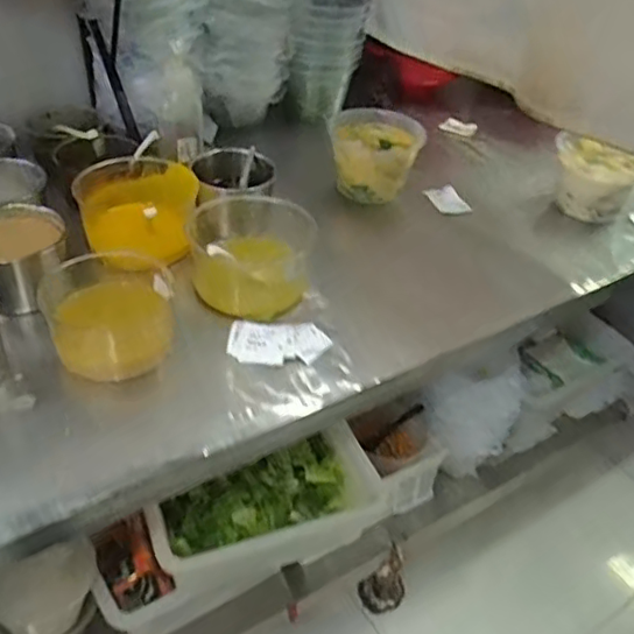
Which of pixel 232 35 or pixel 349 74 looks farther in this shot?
pixel 349 74

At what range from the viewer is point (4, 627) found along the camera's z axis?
1.058 metres

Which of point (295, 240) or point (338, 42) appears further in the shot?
point (338, 42)

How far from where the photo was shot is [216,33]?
1244 mm

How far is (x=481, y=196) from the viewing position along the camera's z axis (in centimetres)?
139.4

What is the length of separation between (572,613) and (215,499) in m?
1.085

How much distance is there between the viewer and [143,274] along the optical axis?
2.876 feet

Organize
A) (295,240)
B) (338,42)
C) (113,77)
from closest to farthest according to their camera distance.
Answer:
(295,240) < (113,77) < (338,42)

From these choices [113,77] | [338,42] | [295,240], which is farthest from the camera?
[338,42]

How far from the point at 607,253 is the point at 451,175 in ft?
1.235

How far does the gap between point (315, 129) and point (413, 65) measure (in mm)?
303

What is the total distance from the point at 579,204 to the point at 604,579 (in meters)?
1.069

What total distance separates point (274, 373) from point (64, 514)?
11.63 inches

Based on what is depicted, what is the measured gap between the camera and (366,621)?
1433mm

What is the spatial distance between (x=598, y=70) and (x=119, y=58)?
0.810m

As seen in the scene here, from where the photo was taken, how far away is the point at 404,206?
1.248 meters

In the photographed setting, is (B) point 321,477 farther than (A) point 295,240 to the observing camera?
Yes

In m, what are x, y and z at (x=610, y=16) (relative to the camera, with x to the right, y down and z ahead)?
(0.470, -0.481, 1.089)

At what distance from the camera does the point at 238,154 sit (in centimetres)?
110.9

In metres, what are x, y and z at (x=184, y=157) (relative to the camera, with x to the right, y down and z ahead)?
(-0.217, -0.261, 1.115)

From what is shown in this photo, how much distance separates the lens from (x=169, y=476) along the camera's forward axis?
2.443ft

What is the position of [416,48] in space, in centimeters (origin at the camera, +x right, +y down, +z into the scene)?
(21.4, -57.8, 146.0)

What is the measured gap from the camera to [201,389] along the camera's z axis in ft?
2.878
